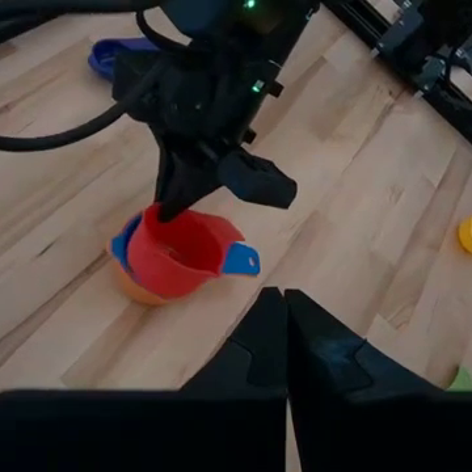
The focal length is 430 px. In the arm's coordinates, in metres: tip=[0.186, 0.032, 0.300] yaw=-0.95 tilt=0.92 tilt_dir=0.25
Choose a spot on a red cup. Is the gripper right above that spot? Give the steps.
Red cup: at (186, 249)
Spot straight below the gripper: (108, 418)
Error right in the image ≈ 0.041 m
Error up in the image ≈ 0.142 m
Image right, in the arm's axes = (cos(yaw), sin(yaw)) = (cos(-0.95), sin(-0.95)) = (0.582, -0.813)
Image up, in the arm's axes = (-sin(yaw), cos(yaw)) = (0.813, 0.582)
Move = error right × image right + error up × image up = 0.041 × (0.582, -0.813) + 0.142 × (0.813, 0.582) = (0.139, 0.049) m
New position = tip + move = (0.186, 0.032) + (0.139, 0.049) = (0.325, 0.081) m
Distance to move = √(0.139² + 0.049²) = 0.147 m
Lined up (within 0.02 m)? 0.147 ≥ 0.02, so no
